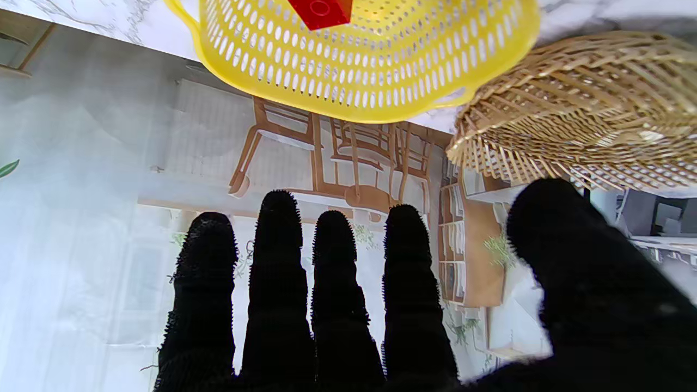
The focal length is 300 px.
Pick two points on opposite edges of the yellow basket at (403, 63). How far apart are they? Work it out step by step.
Actual size ≈ 18.4 cm
Opposite edges: (201, 61), (517, 61)
Size in pixels = 517 - 201 = 316 px
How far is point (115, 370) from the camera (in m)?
0.426
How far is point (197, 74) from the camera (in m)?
0.569
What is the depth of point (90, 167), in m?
0.457
